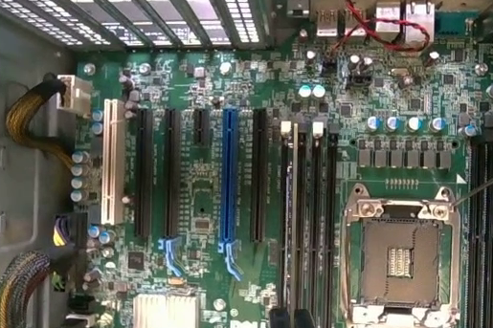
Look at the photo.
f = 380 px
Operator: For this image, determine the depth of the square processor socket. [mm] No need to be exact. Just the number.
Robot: 251
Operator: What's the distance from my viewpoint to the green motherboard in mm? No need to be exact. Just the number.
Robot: 267
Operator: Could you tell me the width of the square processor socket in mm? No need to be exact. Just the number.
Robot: 49
